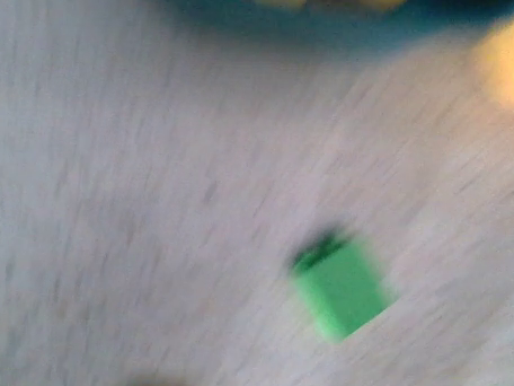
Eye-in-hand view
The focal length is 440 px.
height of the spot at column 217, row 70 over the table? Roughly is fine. Its height is 0 centimetres.
